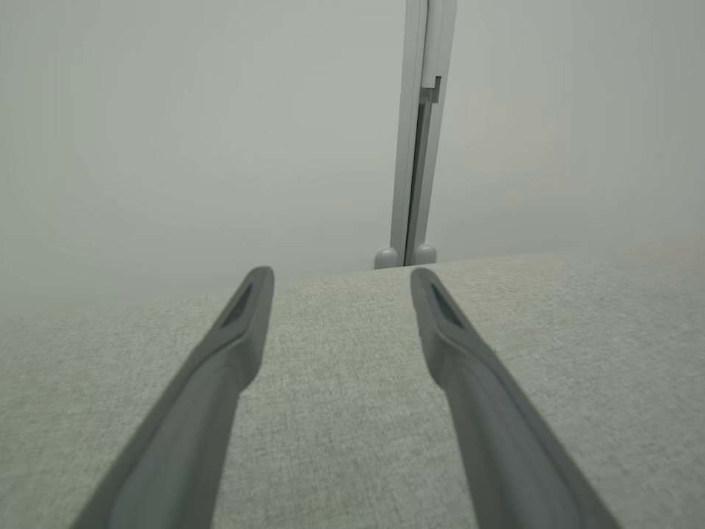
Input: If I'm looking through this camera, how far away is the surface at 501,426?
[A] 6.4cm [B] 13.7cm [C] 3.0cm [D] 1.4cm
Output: A
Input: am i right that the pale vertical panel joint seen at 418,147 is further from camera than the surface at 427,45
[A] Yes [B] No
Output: A
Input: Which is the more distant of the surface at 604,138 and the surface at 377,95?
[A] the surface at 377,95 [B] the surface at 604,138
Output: B
